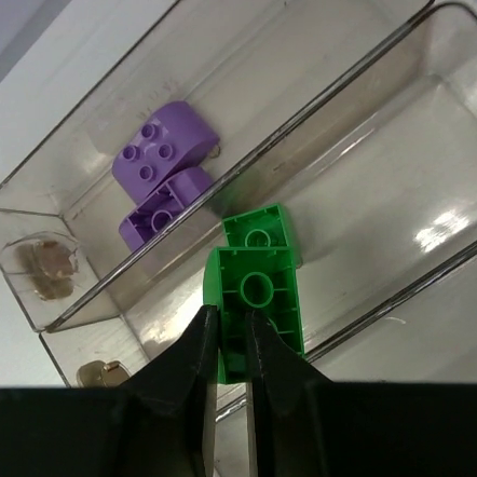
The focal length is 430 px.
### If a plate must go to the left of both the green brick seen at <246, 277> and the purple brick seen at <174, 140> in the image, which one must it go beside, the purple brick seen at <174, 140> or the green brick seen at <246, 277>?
the purple brick

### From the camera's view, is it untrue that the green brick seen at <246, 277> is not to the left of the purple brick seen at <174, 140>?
no

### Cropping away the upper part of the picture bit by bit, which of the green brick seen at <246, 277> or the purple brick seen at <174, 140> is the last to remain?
the green brick

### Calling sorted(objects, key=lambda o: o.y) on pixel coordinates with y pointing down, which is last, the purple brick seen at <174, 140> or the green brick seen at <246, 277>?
the green brick

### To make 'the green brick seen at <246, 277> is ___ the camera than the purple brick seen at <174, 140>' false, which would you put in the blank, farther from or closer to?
farther from

